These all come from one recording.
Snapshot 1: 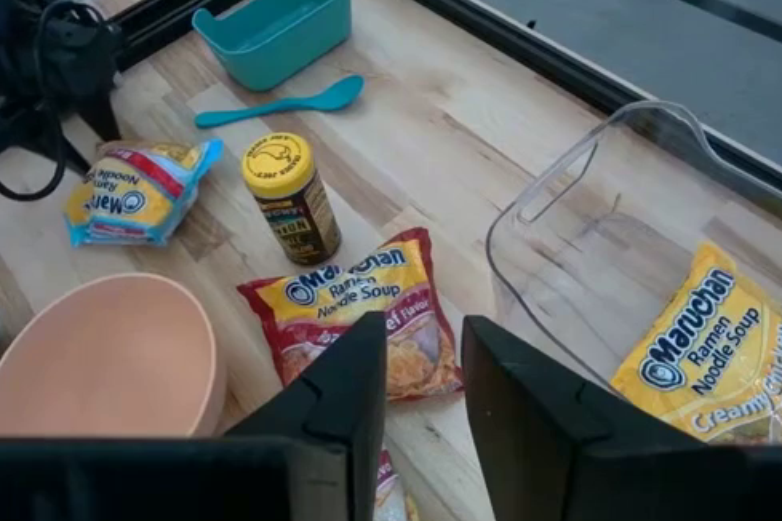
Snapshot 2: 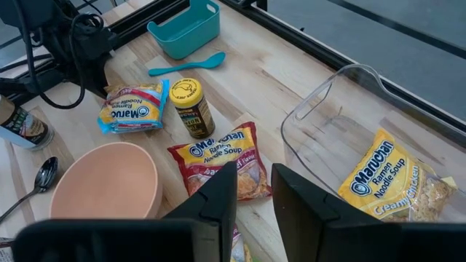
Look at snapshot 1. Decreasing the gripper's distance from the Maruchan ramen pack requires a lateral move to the right.
